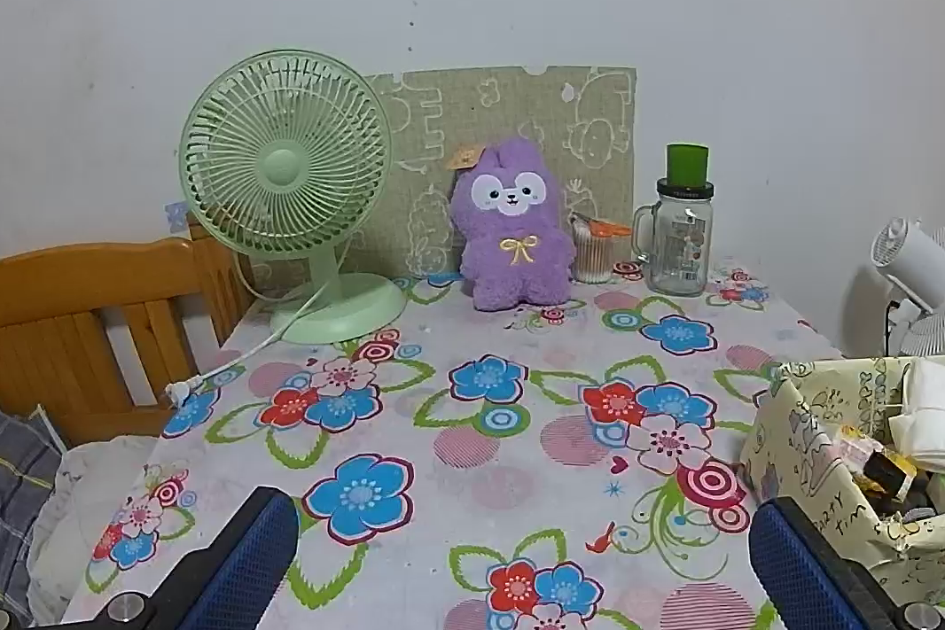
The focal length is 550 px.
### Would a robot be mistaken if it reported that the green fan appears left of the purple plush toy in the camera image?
no

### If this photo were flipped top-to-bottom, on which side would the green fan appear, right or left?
left

